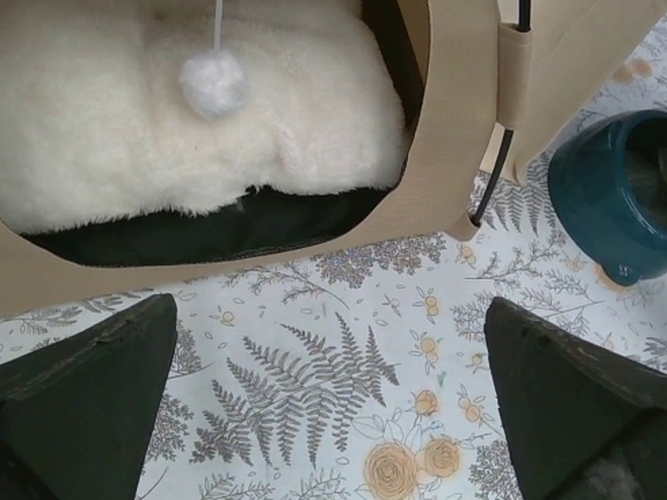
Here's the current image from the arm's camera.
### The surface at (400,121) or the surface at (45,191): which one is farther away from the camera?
The surface at (400,121).

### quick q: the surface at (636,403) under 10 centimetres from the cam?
Yes.

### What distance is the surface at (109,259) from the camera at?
35.0 centimetres.

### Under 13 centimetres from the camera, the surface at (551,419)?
Yes.

